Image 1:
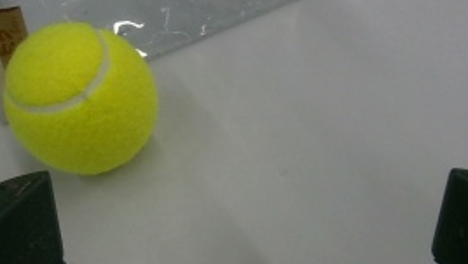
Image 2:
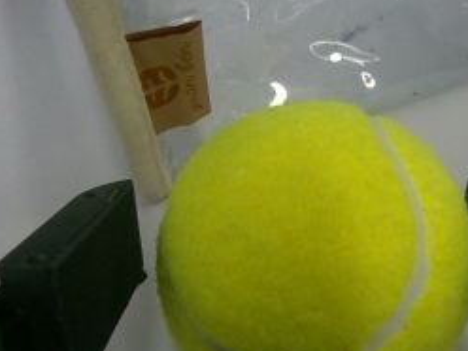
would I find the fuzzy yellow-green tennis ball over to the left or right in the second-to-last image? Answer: left
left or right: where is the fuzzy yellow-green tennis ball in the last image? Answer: right
